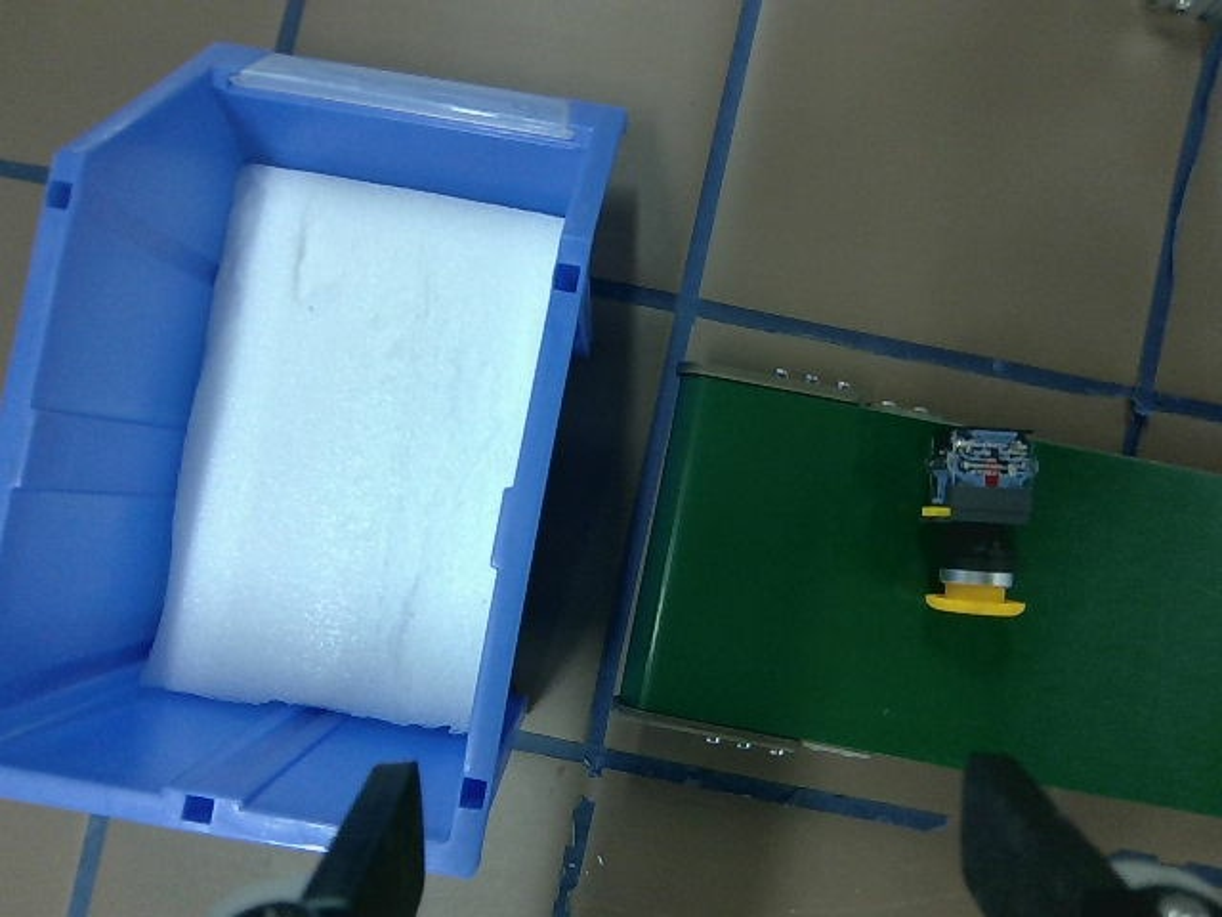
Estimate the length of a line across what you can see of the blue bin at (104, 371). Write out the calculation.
Real size ≈ 33.3 cm
Edges: (214, 834), (348, 68)
Size in the image = sqrt((348 - 214)^2 + (834 - 68)^2) = 778 px
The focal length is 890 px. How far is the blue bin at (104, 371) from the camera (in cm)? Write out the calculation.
Depth = focal length * real size / size in the image = 890 * 33.3 / 778 = 38.1 cm
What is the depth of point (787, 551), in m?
0.386
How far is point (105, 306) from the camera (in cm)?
35.6
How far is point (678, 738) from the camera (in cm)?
45.3
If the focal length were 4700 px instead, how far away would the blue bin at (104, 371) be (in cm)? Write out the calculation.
Depth = focal length * real size / size in the image = 4700 * 33.3 / 778 = 201.2 cm
